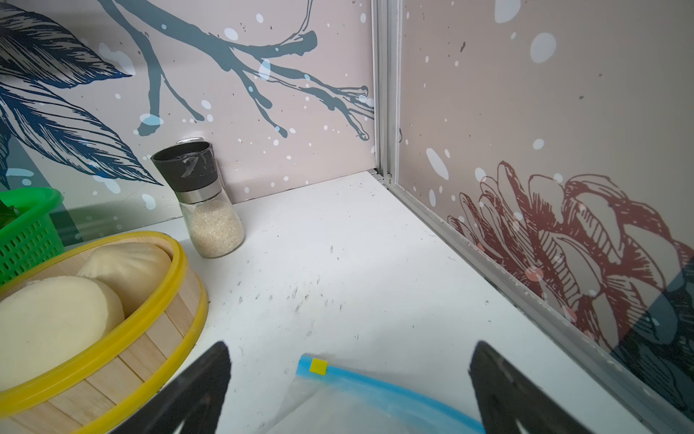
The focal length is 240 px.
1. If the robot shifts sideways to the camera's right, does it go toward or away from the yellow bowl at (90,392)?
away from
2. Which side of centre, right or left, is the only one the part of the yellow bowl at (90,392) is absent from?
right
